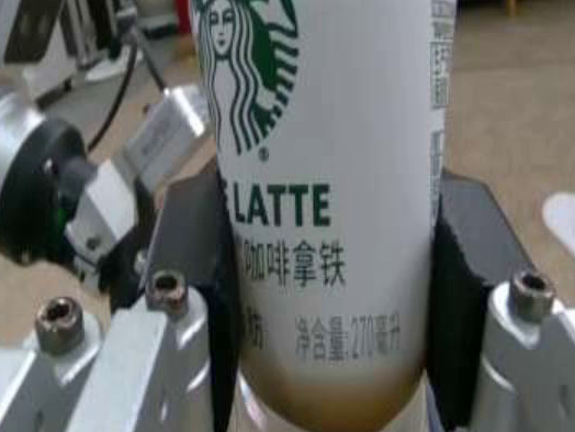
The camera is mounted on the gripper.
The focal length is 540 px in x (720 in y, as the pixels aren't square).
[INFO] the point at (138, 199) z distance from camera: 28.9 cm.
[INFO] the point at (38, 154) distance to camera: 28.9 cm.
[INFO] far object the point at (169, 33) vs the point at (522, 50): The point at (169, 33).
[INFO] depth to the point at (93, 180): 28.7 cm.
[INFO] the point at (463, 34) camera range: 210.4 cm.
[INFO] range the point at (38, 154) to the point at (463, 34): 206.0 cm.
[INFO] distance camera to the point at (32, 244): 29.1 cm.
